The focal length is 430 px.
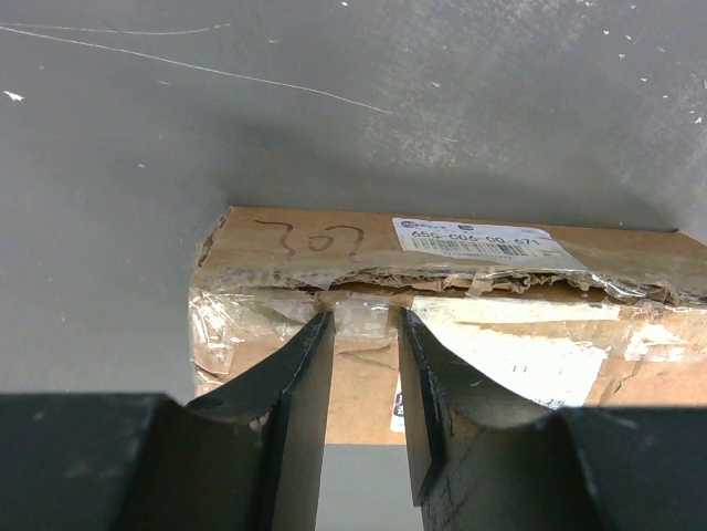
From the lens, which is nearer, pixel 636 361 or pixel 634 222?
pixel 636 361

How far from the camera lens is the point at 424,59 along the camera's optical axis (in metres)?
0.176

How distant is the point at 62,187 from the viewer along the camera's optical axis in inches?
7.43

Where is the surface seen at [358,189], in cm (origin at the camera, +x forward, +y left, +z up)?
(20.0, 0.0, 3.5)

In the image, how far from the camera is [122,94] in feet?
0.570

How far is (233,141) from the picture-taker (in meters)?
0.186

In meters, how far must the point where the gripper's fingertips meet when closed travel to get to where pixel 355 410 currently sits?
0.036

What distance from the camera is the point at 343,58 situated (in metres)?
0.174

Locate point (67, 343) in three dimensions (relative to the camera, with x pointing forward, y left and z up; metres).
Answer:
(0.226, 0.154, -0.041)

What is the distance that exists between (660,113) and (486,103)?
8.2cm

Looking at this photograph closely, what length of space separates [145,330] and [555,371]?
19.7cm

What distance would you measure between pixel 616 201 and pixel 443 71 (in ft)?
0.362

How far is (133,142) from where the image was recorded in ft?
0.598

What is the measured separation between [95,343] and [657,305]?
25.9 cm

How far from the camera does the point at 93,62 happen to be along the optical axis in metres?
0.168

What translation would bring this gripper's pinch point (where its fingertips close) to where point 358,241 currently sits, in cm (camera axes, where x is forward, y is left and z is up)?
(1.8, 0.1, 2.9)

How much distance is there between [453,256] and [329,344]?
56 mm

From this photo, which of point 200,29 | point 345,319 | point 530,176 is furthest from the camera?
point 530,176

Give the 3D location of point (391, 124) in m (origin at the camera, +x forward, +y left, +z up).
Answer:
(0.187, -0.014, 0.061)

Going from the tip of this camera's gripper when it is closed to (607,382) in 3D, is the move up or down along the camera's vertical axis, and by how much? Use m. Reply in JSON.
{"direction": "down", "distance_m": 0.025}

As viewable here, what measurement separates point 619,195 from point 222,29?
7.68 inches

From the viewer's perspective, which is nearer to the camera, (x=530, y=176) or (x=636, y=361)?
(x=636, y=361)

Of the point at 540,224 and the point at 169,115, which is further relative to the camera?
the point at 540,224

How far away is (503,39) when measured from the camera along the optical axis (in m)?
0.175

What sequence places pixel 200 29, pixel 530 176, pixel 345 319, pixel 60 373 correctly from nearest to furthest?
1. pixel 345 319
2. pixel 200 29
3. pixel 530 176
4. pixel 60 373

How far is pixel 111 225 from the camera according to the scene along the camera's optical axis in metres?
0.198

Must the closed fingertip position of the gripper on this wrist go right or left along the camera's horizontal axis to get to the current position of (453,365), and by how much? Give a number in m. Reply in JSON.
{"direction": "right", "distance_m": 0.020}
